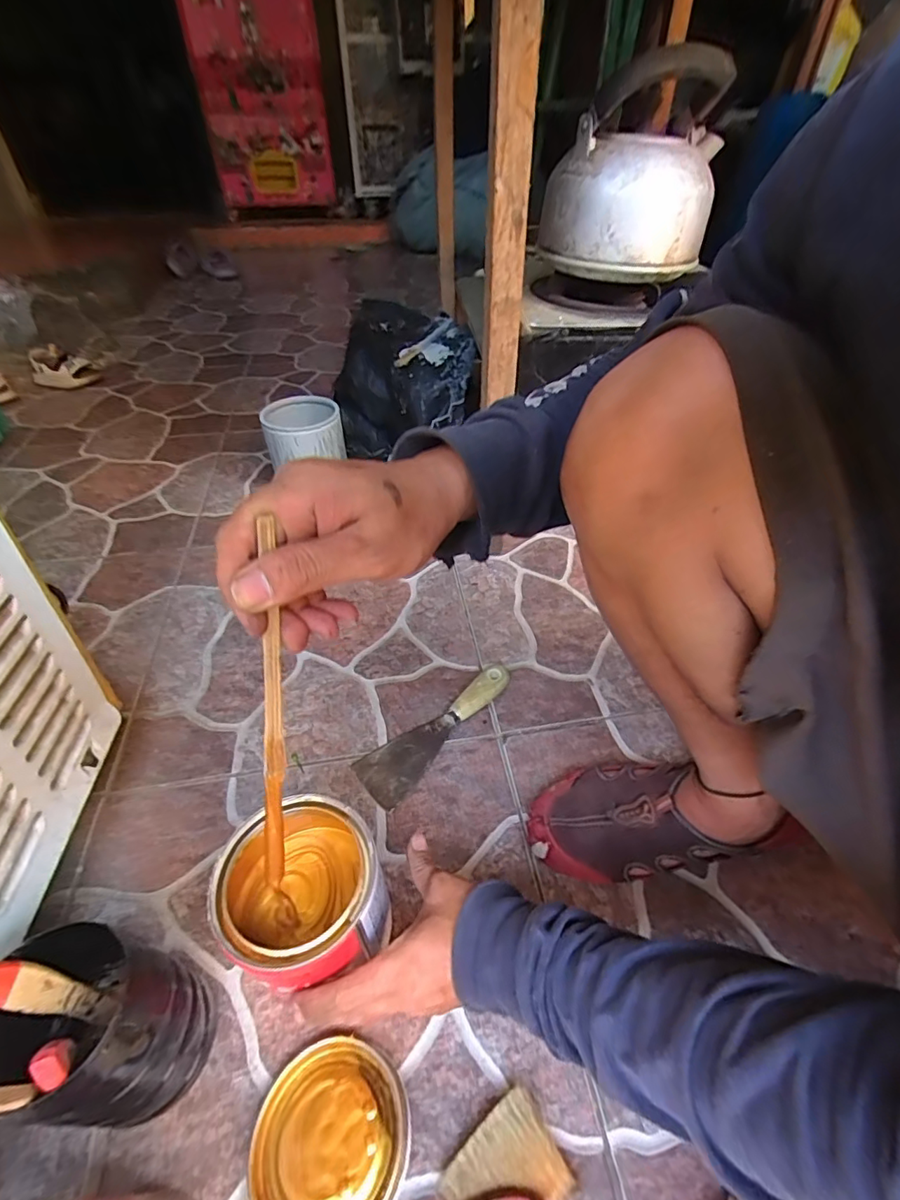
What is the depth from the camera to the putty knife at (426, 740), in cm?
54.9
